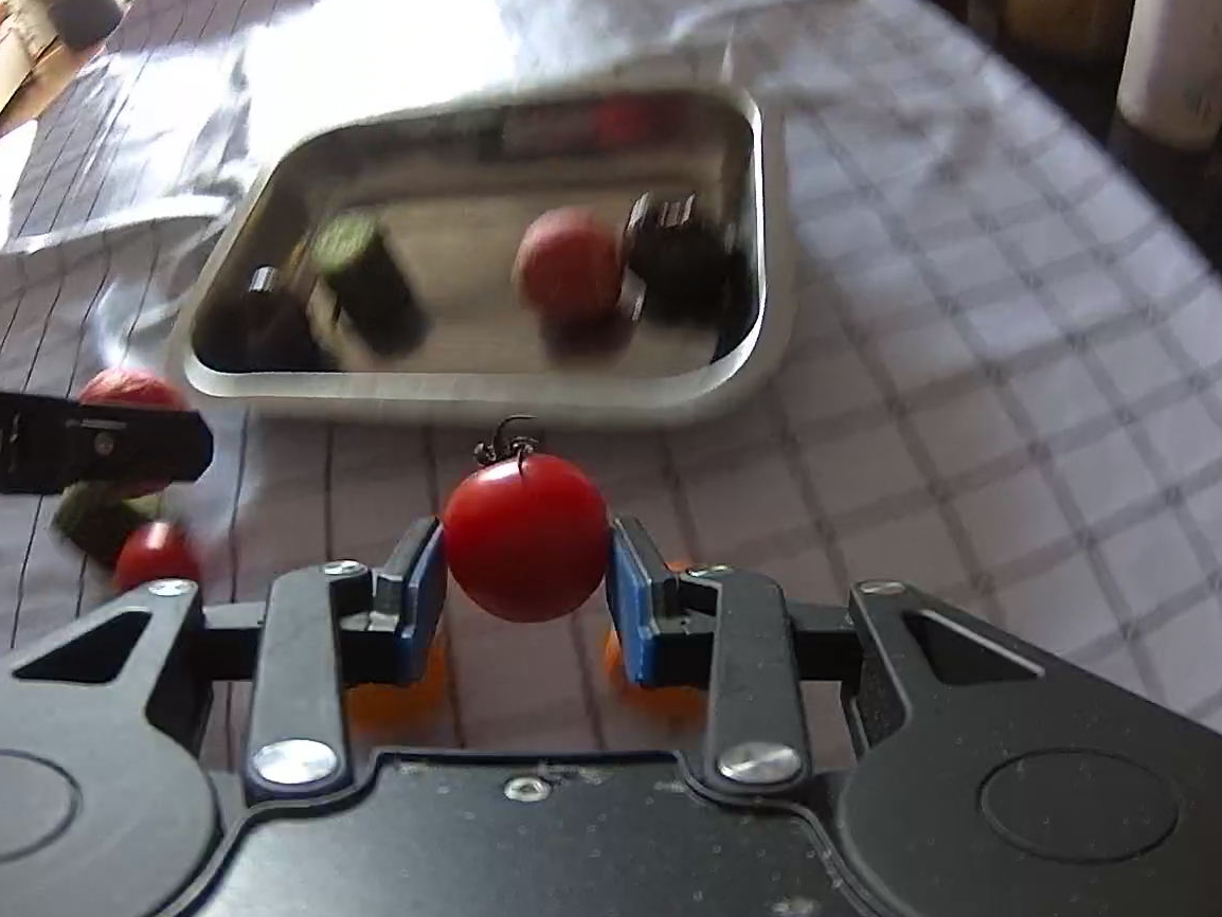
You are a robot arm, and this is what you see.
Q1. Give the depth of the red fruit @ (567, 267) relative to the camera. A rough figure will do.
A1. It's about 29 centimetres away.

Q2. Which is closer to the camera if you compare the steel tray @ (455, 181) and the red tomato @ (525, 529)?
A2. The red tomato is closer.

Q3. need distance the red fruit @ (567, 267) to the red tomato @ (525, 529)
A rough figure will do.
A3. About 17 centimetres.

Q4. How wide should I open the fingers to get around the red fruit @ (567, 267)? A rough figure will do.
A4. Probably around 4 centimetres.

